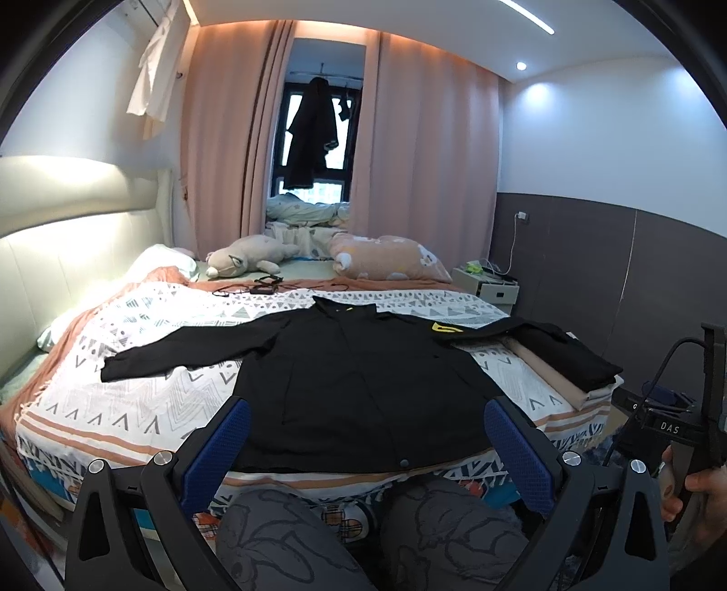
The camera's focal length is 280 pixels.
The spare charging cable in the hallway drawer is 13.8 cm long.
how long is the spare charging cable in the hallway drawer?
13.8 cm
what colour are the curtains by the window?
The curtains are pink.
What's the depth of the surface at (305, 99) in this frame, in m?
1.79 meters
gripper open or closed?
Open.
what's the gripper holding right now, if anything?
Nothing, there's no object between its jaws.
